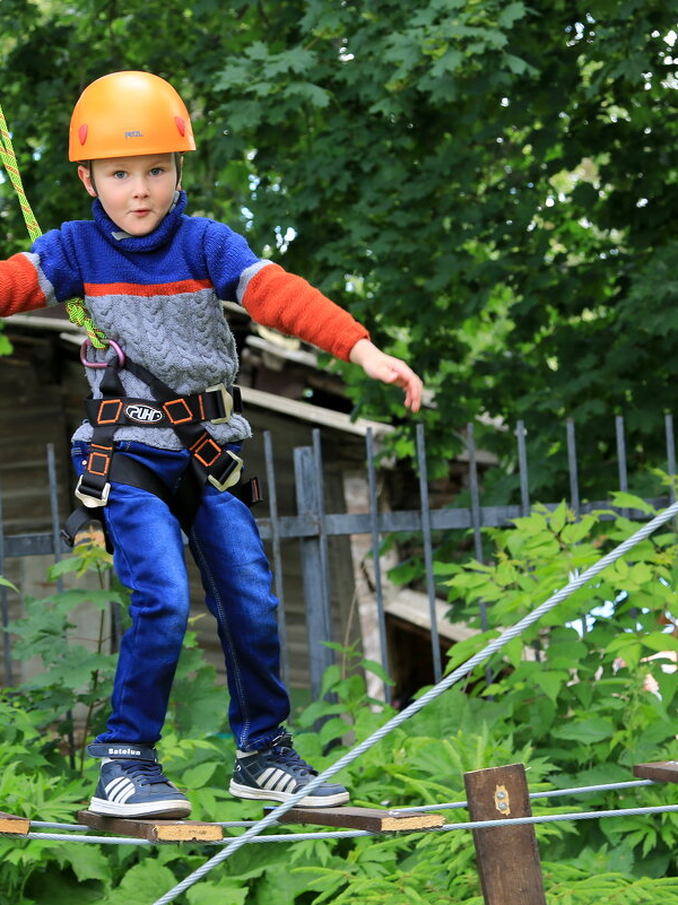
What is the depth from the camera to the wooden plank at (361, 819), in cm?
520.3
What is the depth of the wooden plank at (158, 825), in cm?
518.7
